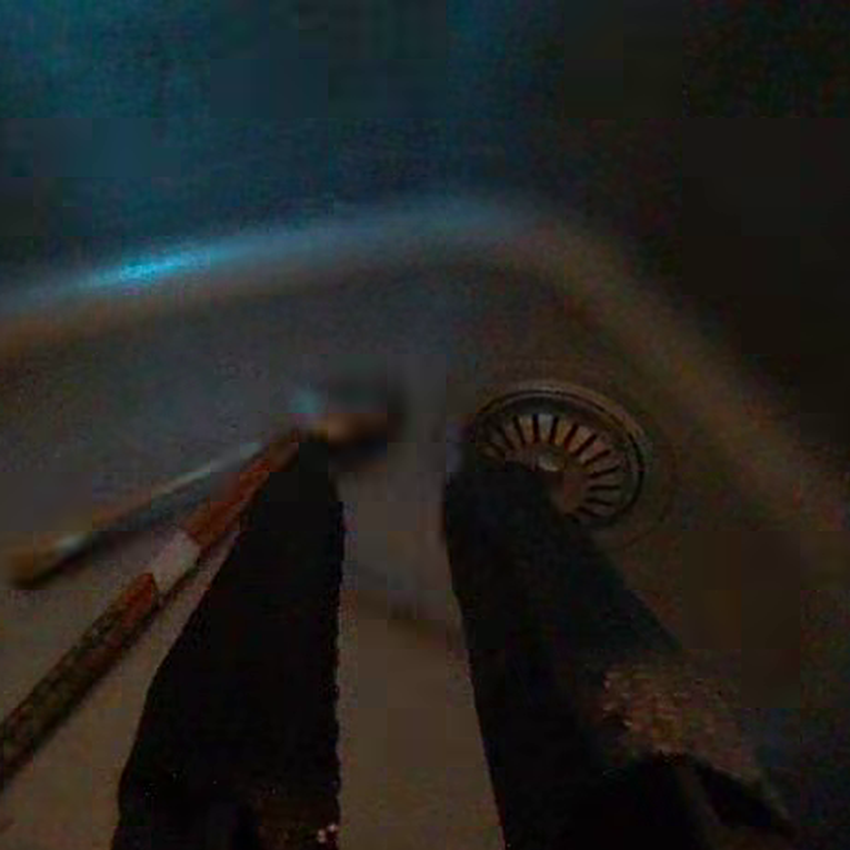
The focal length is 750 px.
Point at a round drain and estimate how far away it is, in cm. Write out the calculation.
Position in the image: (561, 452)
Opposite edges: (498, 396), (639, 491)
Apparent span = sqrt((639 - 498)**2 + (491 - 396)**2) = 170 px
Real span ~ 7.8 cm
Depth = focal length * real span / apparent span = 750 * 7.8 / 170 = 34.4 cm
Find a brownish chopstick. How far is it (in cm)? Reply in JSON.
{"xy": [80, 666], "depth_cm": 28.3}
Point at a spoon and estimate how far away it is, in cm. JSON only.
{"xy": [135, 515], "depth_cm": 32.2}
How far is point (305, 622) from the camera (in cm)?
7.2
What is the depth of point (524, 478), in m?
0.09
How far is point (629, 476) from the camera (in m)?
0.34
